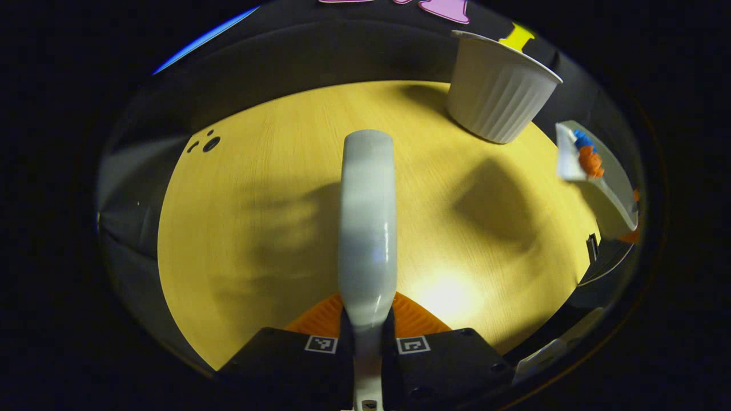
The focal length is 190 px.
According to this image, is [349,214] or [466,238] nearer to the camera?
[349,214]

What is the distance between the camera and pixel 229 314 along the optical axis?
0.153 meters

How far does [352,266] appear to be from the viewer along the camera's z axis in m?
0.101

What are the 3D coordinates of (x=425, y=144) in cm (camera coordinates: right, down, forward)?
(9.2, -11.2, 25.3)

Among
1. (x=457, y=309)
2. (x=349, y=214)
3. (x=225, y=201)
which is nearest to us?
(x=349, y=214)

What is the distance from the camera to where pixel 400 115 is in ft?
0.924

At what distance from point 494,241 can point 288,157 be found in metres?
0.319

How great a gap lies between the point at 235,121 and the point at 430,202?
451 mm

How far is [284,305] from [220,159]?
0.312 meters

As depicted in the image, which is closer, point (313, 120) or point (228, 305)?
point (228, 305)

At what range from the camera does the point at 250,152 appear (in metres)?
0.261

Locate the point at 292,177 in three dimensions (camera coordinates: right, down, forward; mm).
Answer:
(-100, -49, 233)

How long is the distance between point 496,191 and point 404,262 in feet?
0.596

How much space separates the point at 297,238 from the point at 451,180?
0.213 meters

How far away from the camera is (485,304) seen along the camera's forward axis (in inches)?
6.12

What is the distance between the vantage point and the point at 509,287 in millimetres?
160

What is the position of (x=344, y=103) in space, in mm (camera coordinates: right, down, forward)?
(-41, -233, 300)

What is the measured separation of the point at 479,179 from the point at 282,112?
0.385 metres

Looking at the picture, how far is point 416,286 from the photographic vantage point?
0.172 metres

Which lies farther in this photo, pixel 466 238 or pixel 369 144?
pixel 466 238

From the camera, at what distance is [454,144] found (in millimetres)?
254

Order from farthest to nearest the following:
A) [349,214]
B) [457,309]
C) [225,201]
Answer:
[225,201] → [457,309] → [349,214]

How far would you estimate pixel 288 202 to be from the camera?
21.7cm
